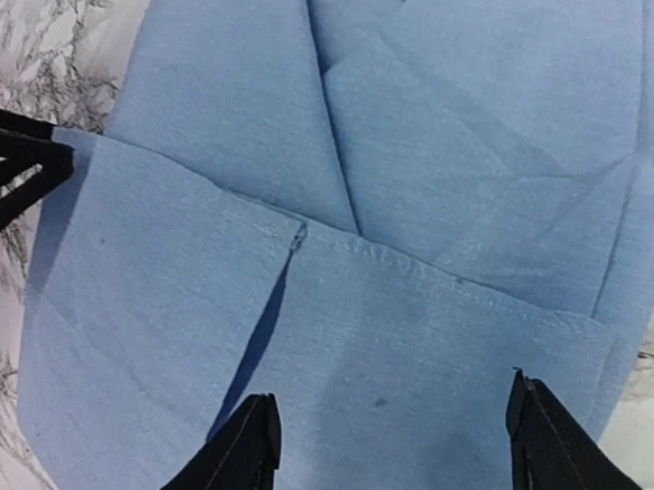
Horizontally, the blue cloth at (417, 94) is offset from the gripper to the right.
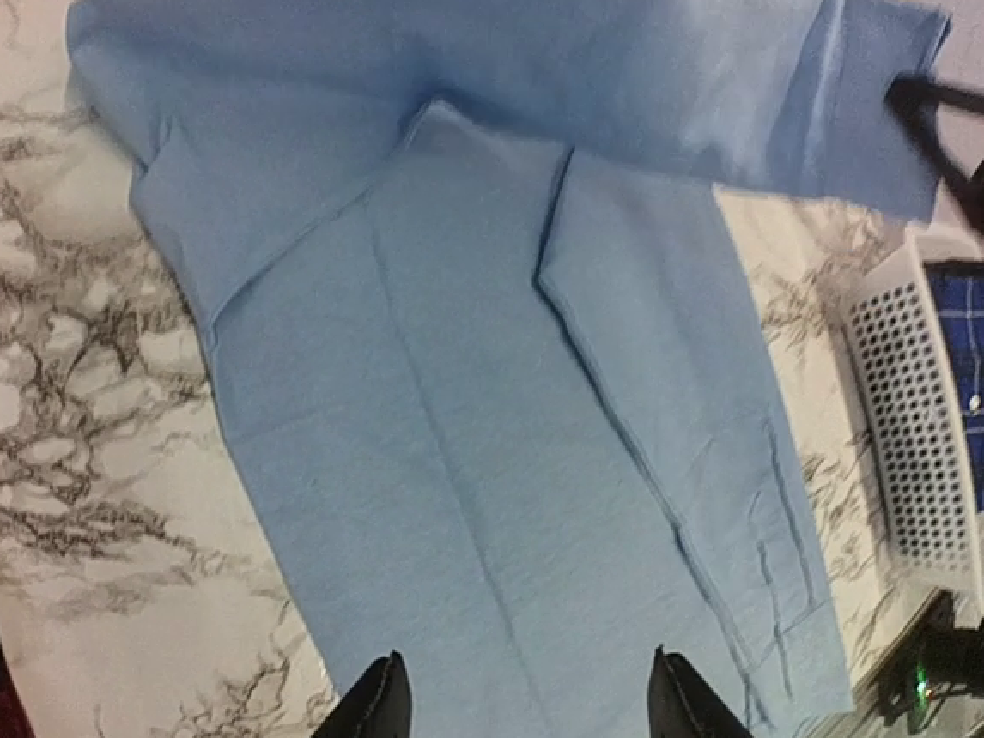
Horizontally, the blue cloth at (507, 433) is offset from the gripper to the left.
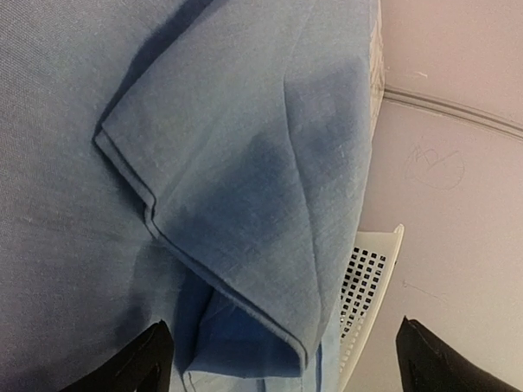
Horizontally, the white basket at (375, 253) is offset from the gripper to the right.
